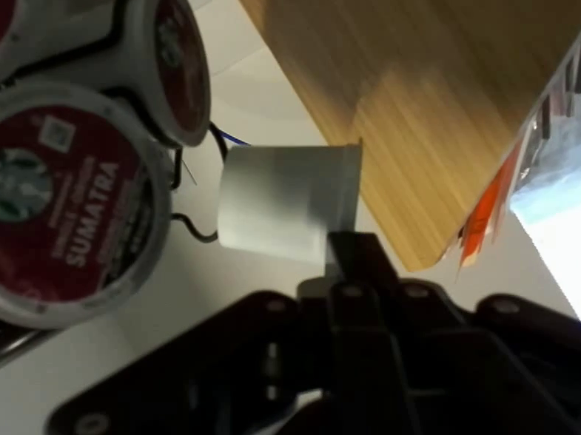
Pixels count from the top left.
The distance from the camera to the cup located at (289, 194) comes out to 17.7cm.
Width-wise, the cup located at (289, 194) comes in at 4.6cm.
